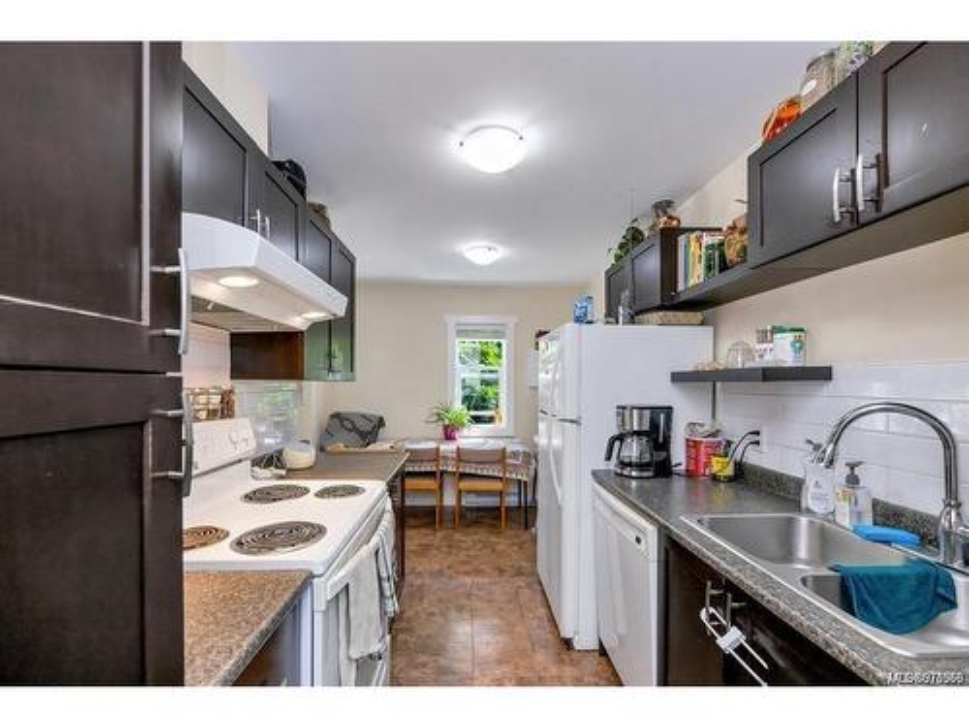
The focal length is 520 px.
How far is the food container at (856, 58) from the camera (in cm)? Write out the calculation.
Edge pixels: (835, 72), (873, 43)
Actual size ~ 12.1 cm
Size in pixels = sqrt((873 - 835)**2 + (72 - 43)**2) = 48 px
Depth = focal length * actual size / size in pixels = 520 * 12.1 / 48 = 131.1 cm
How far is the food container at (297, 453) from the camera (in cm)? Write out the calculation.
Edge pixels: (282, 455), (316, 455)
Actual size ~ 18.1 cm
Size in pixels = 316 - 282 = 34 px
Depth = focal length * actual size / size in pixels = 520 * 18.1 / 34 = 276.8 cm
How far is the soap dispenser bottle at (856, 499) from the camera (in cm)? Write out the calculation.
Edge pixels: (853, 460), (853, 530)
Actual size ~ 21.1 cm
Size in pixels = 530 - 460 = 70 px
Depth = focal length * actual size / size in pixels = 520 * 21.1 / 70 = 156.7 cm
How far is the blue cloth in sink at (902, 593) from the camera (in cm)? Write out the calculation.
Edge pixels: (842, 601), (956, 592)
Actual size ~ 25.8 cm
Size in pixels = sqrt((956 - 842)**2 + (601 - 592)**2) = 114 px
Depth = focal length * actual size / size in pixels = 520 * 25.8 / 114 = 117.7 cm
